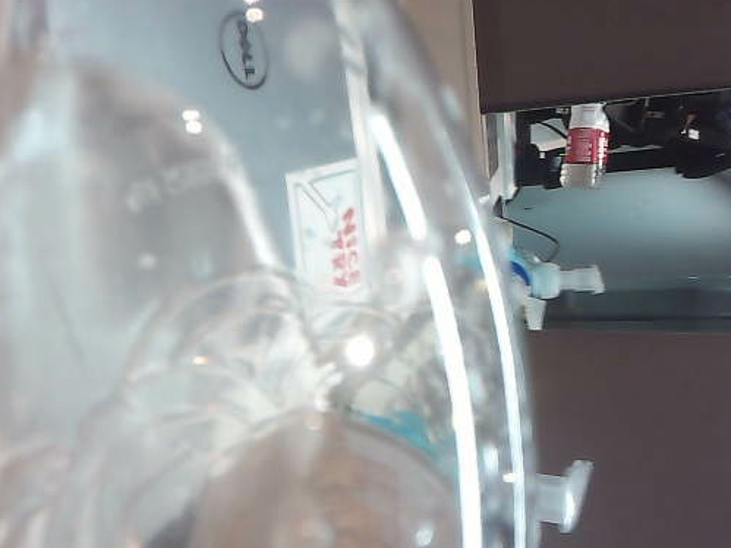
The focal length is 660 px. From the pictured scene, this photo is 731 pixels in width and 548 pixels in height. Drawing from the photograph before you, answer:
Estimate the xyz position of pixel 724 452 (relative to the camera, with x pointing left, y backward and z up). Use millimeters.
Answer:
(-314, -582, -155)

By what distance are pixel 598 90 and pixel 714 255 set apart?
0.541ft

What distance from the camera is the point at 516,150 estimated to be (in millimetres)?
582

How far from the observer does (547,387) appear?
63.4 cm

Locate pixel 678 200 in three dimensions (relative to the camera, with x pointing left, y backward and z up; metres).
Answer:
(-0.255, -0.538, 0.060)

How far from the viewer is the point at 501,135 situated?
0.584 m

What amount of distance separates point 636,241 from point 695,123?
10.4 cm

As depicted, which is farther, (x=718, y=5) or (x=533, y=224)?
(x=533, y=224)

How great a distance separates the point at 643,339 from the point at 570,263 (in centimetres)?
9.1

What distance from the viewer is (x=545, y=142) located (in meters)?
0.569

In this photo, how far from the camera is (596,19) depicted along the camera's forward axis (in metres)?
0.531

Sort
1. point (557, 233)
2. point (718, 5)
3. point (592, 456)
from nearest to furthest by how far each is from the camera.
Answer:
point (718, 5) < point (557, 233) < point (592, 456)

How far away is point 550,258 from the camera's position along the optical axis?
0.597 m

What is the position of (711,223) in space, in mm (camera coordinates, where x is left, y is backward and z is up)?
(-279, -533, 41)

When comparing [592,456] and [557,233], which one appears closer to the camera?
[557,233]

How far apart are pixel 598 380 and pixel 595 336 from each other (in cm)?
4.3

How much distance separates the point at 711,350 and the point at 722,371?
0.020 meters

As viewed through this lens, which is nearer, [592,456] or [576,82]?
[576,82]

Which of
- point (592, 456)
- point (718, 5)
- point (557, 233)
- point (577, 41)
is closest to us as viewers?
point (718, 5)

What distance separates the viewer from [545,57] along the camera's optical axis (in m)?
0.553

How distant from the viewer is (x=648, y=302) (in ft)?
1.873

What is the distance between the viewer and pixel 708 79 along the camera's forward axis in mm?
510

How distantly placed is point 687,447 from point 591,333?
131 mm
